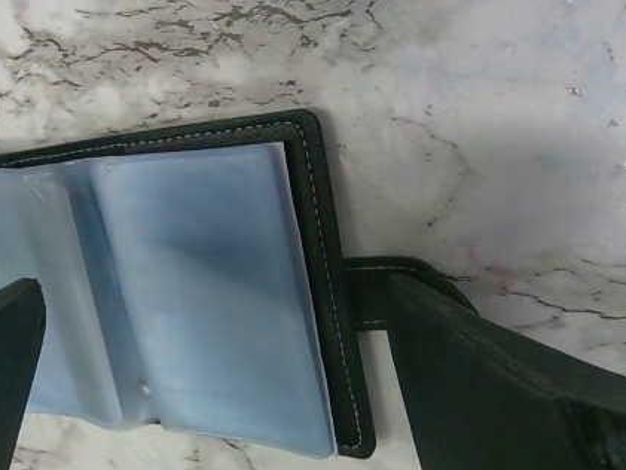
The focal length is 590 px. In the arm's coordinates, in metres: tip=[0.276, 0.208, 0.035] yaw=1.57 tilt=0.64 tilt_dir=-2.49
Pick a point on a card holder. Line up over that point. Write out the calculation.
Card holder: at (177, 247)
Spot straight below the gripper: (231, 272)
Offset right in the image ≈ -0.017 m
Offset up in the image ≈ 0.004 m
Image right, in the arm's axes = (cos(yaw), sin(yaw)) = (cos(1.57), sin(1.57)) = (0.001, 1.000)
Image up, in the arm's axes = (-sin(yaw), cos(yaw)) = (-1.000, 0.001)
Move = offset right · image right + offset up · image up = -0.017 · (0.001, 1.000) + 0.004 · (-1.000, 0.001) = (-0.004, -0.017) m
Goal = tip + move = (0.276, 0.208) + (-0.004, -0.017) = (0.272, 0.191) m
Length of the move = √((-0.004)² + (-0.017)²) = 0.017 m
Lined up before the move (within 0.02 m)? 0.017 < 0.02, so yes
